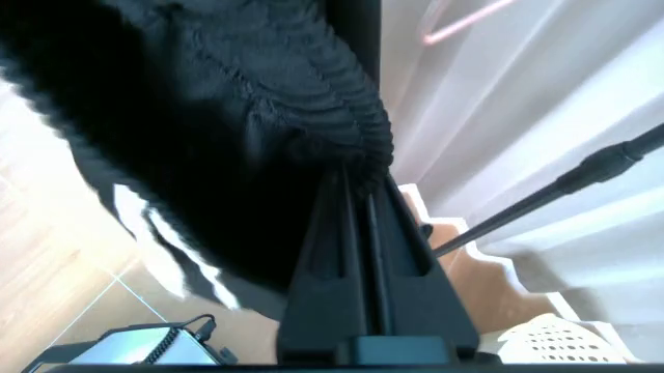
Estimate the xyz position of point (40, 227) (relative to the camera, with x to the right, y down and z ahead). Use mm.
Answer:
(-917, 127, 1061)

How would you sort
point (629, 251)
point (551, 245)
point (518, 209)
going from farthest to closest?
1. point (551, 245)
2. point (629, 251)
3. point (518, 209)

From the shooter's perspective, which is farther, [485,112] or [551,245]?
[551,245]

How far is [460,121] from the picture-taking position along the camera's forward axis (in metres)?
0.854

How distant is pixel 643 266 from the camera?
2.451 ft

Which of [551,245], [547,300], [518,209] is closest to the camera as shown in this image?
[518,209]

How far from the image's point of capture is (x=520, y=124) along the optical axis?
710 mm

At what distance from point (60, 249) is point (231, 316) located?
0.579 meters

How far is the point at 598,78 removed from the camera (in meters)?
0.534

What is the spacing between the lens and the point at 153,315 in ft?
3.299

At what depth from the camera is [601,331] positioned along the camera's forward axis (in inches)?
43.44

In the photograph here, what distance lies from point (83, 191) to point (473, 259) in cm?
136.6

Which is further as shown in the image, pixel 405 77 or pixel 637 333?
pixel 637 333

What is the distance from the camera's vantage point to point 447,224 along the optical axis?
123.6 centimetres

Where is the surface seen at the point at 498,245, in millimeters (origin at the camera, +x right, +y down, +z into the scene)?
(540, 184, 1070)

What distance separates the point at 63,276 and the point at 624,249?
59.91 inches

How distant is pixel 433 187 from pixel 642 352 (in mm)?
833

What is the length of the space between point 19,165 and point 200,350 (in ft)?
3.157

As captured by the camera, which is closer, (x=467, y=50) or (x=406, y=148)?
(x=467, y=50)

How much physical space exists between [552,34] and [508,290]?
2.980 ft

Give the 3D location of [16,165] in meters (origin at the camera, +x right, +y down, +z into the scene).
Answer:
(-1.055, -0.075, 1.124)

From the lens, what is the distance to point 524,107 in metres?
0.677

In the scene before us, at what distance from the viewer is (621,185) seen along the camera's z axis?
0.656m
